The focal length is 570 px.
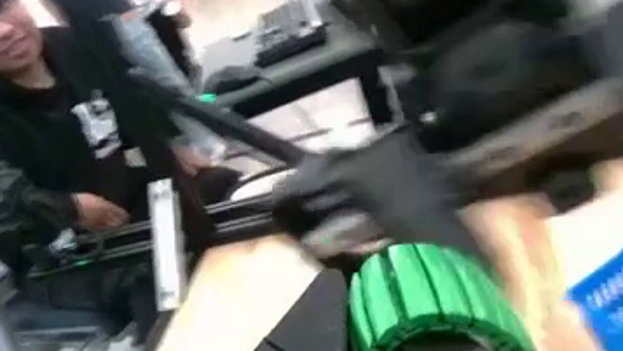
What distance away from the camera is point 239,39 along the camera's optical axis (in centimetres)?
135.8

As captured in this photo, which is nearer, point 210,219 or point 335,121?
point 210,219

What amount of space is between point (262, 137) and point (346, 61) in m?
0.46

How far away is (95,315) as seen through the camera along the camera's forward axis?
1341 millimetres

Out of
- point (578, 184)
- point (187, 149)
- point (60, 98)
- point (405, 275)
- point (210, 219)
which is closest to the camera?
point (405, 275)

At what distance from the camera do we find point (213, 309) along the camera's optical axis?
1.969ft

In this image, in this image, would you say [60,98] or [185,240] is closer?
[185,240]

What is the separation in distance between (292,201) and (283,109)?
888mm

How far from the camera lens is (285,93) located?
1048 millimetres

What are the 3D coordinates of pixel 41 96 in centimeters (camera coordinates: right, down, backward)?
(-62.4, -18.0, -129.8)

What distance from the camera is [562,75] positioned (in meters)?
0.17

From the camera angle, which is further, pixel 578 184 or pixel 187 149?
pixel 187 149

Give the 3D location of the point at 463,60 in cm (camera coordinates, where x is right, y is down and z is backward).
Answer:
(4.6, -3.5, -17.4)

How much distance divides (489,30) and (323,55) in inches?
36.32

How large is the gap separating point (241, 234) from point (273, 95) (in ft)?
1.32

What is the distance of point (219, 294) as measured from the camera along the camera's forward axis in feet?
2.03

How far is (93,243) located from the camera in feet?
2.58

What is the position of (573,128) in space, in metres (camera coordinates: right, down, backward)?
(0.077, -0.014, -0.168)

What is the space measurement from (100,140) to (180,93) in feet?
2.78

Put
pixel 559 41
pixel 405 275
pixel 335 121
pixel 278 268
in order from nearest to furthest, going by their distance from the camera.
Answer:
pixel 405 275
pixel 559 41
pixel 278 268
pixel 335 121

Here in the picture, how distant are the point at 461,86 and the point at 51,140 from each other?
1.30 m

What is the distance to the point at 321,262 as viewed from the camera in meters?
0.20

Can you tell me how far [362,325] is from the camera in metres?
0.08
